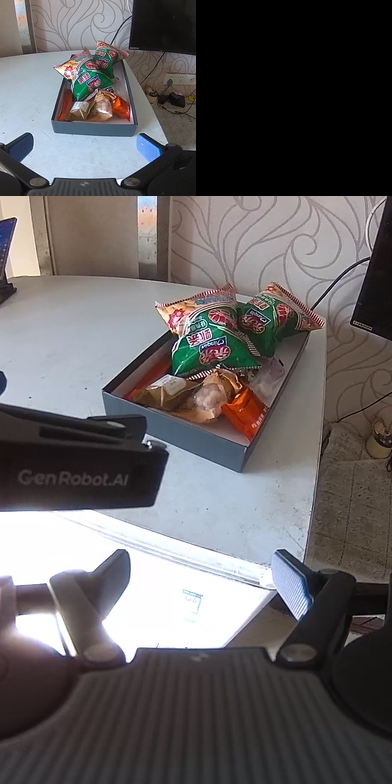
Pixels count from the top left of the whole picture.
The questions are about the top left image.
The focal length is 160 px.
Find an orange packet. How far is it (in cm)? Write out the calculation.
Location: (120, 106)
Endpoints: (112, 101), (130, 113)
Size in pixels = √((130 - 112)² + (113 - 101)²) = 22 px
True size ≈ 4.9 cm
Depth = focal length · true size / size in pixels = 160 · 4.9 / 22 = 35.6 cm
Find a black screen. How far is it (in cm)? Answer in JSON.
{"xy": [190, 10], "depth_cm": 54.0}
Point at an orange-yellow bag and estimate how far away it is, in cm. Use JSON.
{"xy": [67, 69], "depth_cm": 38.6}
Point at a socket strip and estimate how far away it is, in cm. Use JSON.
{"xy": [183, 75], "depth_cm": 87.9}
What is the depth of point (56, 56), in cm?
61.1
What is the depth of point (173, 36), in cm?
63.7
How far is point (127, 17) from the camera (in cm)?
66.6
